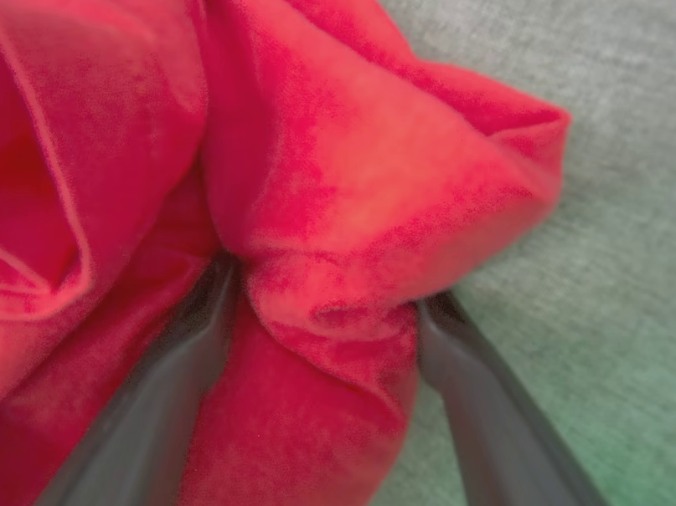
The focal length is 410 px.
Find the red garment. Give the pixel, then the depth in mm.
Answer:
(317, 221), 82 mm

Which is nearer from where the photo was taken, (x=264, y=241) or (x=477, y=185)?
(x=477, y=185)

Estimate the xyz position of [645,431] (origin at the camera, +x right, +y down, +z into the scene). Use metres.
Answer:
(0.056, 0.032, 0.076)

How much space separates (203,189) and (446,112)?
0.189 feet

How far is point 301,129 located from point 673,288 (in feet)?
0.243

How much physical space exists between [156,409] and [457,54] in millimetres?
84

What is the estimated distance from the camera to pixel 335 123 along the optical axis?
0.262ft

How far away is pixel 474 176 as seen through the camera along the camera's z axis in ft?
0.226

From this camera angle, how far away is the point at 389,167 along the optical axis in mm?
74

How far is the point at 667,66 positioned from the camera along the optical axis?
0.070m

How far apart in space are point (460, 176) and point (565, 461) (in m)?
0.046

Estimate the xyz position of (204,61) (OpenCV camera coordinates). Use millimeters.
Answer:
(-30, -43, 87)

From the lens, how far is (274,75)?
0.276ft

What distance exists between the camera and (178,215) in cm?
9.5

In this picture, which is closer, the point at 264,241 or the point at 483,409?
the point at 483,409

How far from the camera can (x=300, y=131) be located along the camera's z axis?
0.084 metres

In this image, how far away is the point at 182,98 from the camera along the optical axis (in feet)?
0.261
